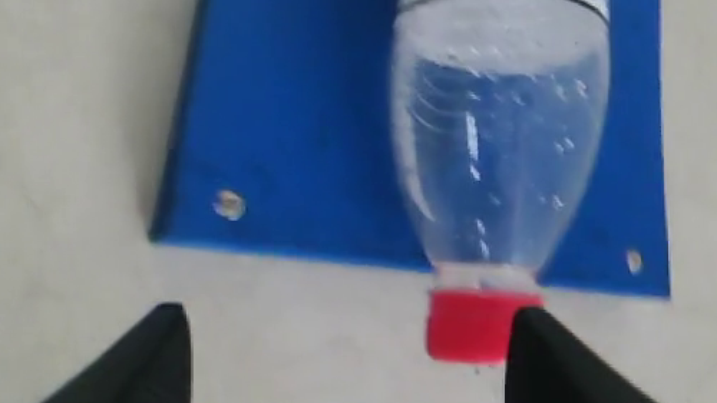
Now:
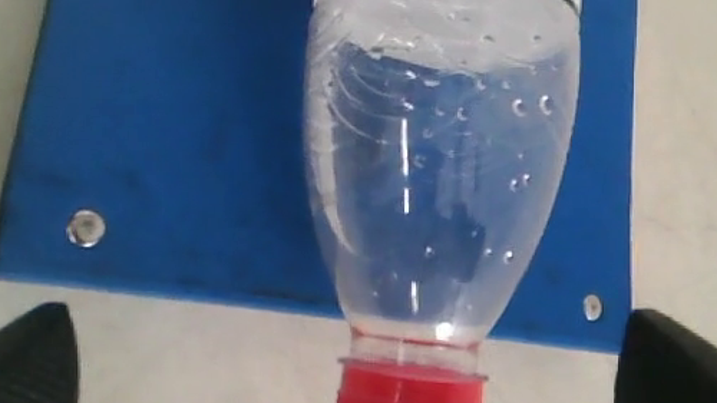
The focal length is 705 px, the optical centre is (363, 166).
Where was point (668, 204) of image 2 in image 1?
[698, 181]
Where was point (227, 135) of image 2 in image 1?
[330, 132]
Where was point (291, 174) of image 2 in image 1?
[380, 161]
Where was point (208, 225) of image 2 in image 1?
[320, 202]
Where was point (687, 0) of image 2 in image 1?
[707, 2]
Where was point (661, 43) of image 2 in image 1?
[685, 41]
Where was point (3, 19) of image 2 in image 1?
[157, 50]
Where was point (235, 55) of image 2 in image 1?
[333, 69]
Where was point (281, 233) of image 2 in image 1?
[375, 207]
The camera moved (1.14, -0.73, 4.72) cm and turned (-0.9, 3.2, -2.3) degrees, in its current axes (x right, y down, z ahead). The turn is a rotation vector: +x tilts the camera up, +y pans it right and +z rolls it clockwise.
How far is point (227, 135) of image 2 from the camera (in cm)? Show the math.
Match in image 1: (330, 132)
Lens distortion: small
Corrected for the turn = (330, 132) rotated by (0.9, -3.2, 2.3) degrees = (292, 119)
Disparity in x = 292 - 227 = 65 px
Pixels from centre = 292 - 363 = -71 px
Depth = (focal length * move right - pixels from centre * move ahead) / disparity = (705 * 1.14 - (-71) * 4.72) / 65 = (803.7 - (-335.12)) / 65 = 1138.82 / 65 = 17.5 cm
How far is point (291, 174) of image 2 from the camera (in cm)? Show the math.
Match in image 1: (380, 161)
Lens distortion: small
Corrected for the turn = (380, 161) rotated by (0.9, -3.2, 2.3) degrees = (341, 150)
Disparity in x = 341 - 291 = 50 px
Pixels from centre = 341 - 363 = -22 px
Depth = (focal length * move right - pixels from centre * move ahead) / disparity = (705 * 1.14 - (-22) * 4.72) / 50 = (803.7 - (-103.84)) / 50 = 907.54 / 50 = 18.2 cm
